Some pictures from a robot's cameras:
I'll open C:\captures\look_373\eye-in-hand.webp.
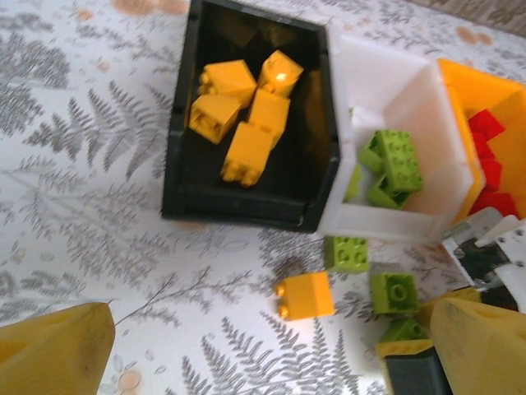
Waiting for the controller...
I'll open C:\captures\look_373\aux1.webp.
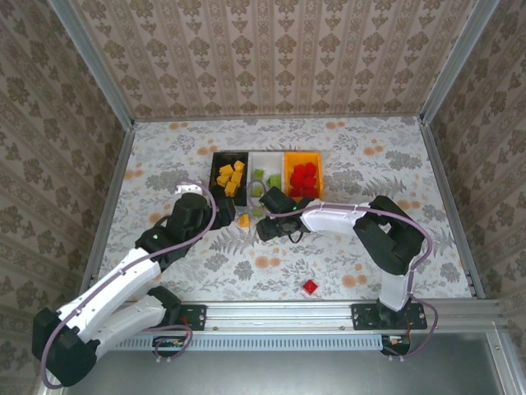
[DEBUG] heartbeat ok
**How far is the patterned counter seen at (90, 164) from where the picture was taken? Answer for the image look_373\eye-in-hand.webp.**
255 millimeters

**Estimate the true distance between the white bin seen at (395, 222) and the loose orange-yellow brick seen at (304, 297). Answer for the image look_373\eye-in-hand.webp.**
101 millimeters

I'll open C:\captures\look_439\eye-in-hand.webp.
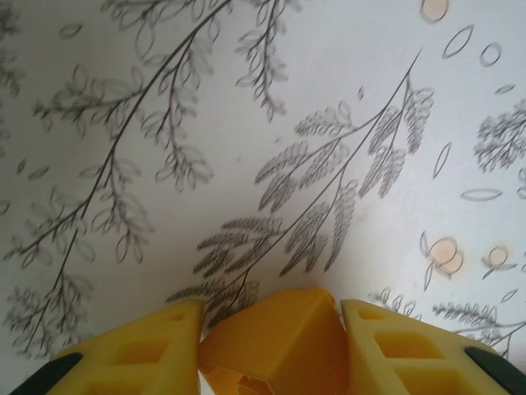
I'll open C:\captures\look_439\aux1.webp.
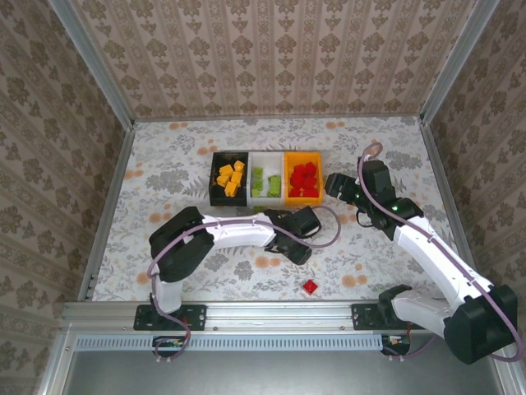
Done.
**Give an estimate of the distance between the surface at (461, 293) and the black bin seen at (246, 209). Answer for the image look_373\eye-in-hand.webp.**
178 millimeters

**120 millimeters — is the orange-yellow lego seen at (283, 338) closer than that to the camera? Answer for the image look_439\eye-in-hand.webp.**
yes

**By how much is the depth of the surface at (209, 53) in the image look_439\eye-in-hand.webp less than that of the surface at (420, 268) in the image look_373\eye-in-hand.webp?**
223 millimeters

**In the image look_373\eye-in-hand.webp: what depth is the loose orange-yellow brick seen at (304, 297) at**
237 millimeters

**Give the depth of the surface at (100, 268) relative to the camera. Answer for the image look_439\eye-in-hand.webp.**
91 millimeters

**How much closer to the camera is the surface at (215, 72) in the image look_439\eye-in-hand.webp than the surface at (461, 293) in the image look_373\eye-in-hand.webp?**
160 millimeters

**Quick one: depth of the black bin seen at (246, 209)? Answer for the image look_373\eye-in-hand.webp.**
239 millimeters

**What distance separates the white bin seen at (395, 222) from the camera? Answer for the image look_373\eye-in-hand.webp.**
270 millimeters

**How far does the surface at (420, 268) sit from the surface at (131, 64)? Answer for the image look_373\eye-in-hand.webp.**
340 millimeters

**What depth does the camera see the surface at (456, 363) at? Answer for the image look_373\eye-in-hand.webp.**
83 millimeters

